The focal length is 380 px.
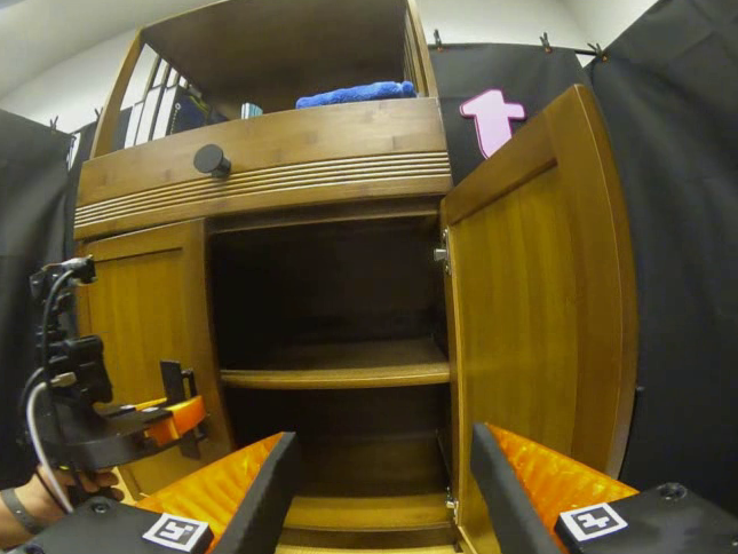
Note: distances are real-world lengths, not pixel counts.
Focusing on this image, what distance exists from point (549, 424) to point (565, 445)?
0.03 meters

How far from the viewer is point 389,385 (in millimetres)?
475

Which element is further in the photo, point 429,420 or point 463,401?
point 429,420

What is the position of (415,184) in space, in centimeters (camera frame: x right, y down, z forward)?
(5.7, -12.8, 43.4)

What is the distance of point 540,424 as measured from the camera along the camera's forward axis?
0.706ft

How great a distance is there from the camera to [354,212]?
0.45 meters

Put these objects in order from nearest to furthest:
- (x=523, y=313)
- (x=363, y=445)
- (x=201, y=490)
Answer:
(x=201, y=490)
(x=523, y=313)
(x=363, y=445)

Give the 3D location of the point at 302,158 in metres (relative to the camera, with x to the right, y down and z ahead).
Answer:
(-0.084, -0.169, 0.435)

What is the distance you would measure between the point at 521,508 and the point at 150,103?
0.83 metres

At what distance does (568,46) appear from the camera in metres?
1.09

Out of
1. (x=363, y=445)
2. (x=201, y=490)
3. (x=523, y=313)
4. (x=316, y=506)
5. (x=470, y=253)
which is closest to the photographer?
(x=201, y=490)

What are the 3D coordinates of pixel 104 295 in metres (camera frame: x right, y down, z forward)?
(-0.391, 0.031, 0.441)

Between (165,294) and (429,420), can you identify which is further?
(429,420)

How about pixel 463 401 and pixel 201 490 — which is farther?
pixel 463 401

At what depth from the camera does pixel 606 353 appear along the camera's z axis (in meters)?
0.15

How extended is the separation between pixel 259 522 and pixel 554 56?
1638 millimetres

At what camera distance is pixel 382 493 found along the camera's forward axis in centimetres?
66.8

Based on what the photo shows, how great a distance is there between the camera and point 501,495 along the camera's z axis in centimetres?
9.0

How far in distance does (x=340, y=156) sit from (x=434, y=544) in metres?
0.85

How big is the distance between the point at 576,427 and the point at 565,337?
0.199 feet

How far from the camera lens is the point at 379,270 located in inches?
36.26

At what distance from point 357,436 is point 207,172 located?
2.921 ft

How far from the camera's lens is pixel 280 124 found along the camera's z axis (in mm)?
441
